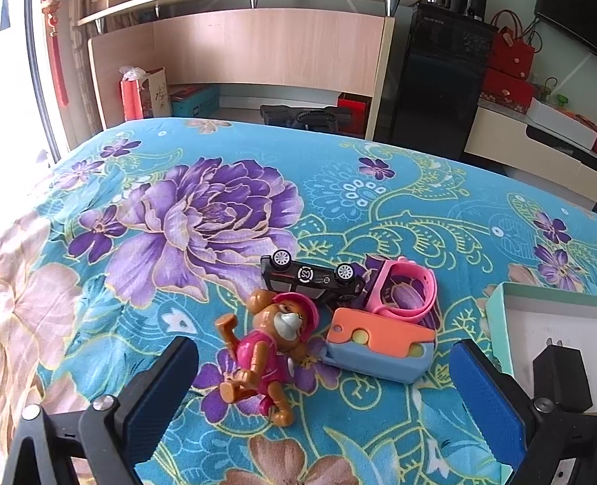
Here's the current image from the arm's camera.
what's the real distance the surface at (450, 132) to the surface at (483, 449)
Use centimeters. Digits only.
124.5

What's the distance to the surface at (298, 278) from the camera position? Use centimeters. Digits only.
19.6

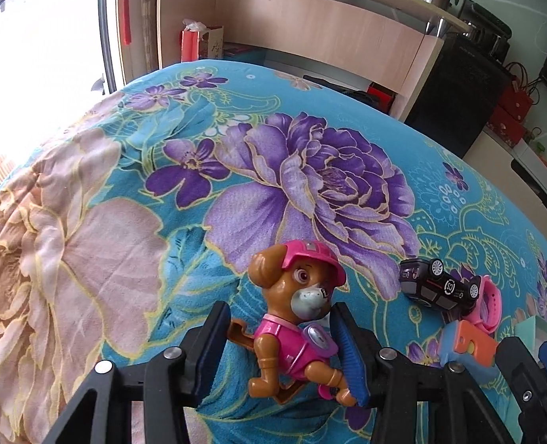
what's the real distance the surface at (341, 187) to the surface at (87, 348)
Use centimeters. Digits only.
22.2

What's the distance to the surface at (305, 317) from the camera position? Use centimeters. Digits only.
9.4

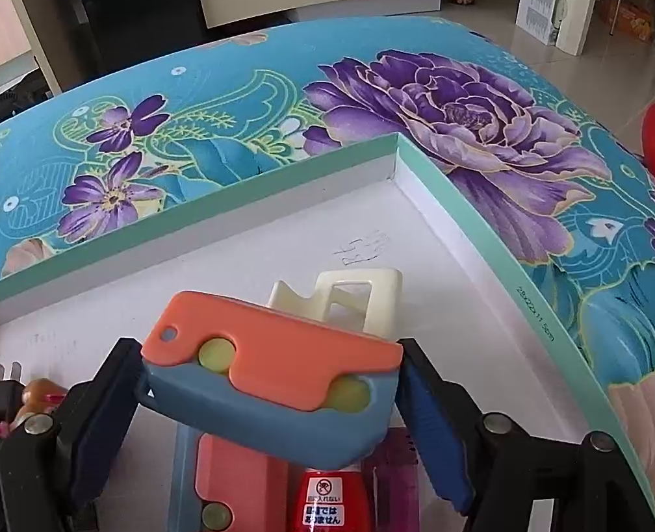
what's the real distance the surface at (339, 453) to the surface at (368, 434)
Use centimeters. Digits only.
0.9

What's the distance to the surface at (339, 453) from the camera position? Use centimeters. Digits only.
9.4

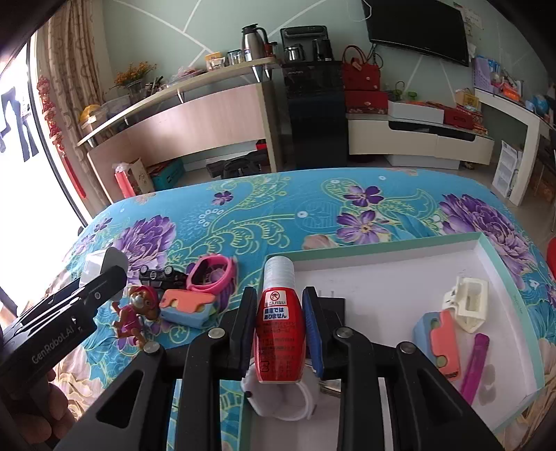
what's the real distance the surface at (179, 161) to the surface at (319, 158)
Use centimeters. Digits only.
117.4

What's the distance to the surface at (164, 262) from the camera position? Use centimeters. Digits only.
28.6

